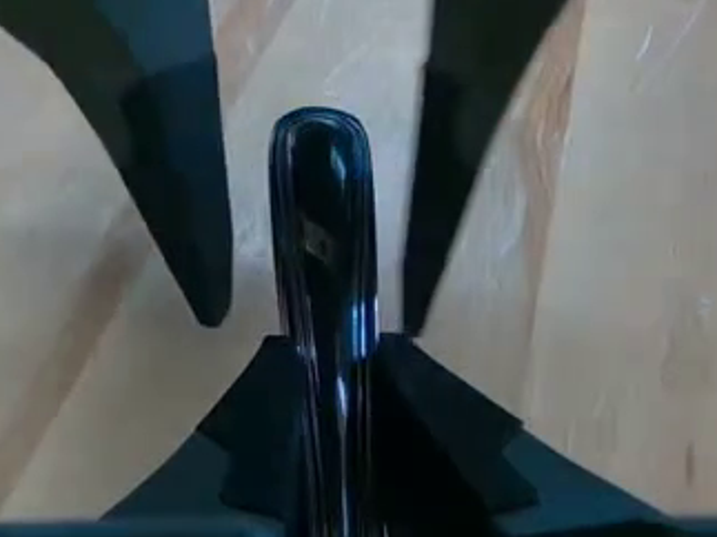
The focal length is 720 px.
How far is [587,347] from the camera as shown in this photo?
157mm

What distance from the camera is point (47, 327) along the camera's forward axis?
0.15 meters

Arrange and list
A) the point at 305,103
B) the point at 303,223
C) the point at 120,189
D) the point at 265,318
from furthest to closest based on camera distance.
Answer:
the point at 305,103, the point at 120,189, the point at 265,318, the point at 303,223

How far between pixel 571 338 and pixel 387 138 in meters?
0.07

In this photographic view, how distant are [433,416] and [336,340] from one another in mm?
28

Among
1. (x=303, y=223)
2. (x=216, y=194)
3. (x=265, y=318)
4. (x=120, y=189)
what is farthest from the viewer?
(x=120, y=189)

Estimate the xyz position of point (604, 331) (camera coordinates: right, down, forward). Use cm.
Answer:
(5.1, 1.3, 16.0)

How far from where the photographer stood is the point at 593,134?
19.7 centimetres

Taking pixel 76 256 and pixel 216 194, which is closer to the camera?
pixel 216 194

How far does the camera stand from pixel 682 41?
223 mm

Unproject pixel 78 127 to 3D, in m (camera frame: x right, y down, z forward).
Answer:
(-0.078, -0.039, 0.191)

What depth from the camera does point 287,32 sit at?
220mm

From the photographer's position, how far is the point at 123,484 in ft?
0.44

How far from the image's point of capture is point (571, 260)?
0.561 ft

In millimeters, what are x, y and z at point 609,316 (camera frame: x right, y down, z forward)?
(53, 10, 163)

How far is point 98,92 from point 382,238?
0.08 metres

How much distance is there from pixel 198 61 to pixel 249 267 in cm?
5.0

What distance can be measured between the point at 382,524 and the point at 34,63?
0.18m

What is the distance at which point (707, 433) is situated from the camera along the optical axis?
0.15 metres

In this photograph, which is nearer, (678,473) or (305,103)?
(678,473)

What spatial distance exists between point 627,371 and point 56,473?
11.6 centimetres

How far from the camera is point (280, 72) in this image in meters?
0.21

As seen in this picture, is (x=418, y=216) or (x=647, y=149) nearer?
(x=418, y=216)
